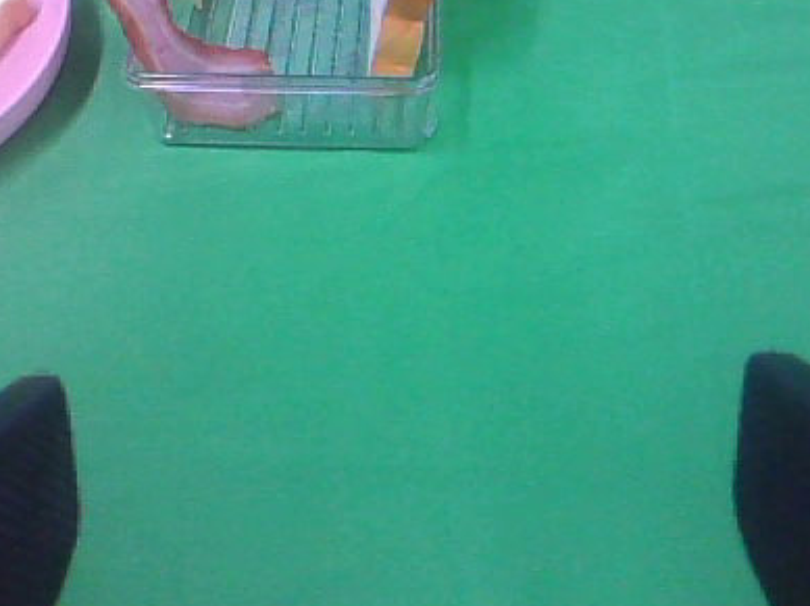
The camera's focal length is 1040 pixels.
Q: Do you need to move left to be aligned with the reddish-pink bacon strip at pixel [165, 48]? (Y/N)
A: Y
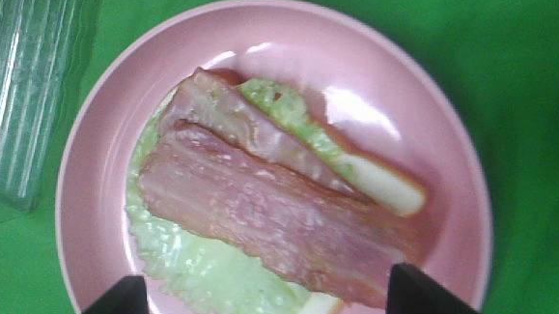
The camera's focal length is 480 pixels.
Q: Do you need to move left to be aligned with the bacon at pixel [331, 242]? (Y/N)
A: N
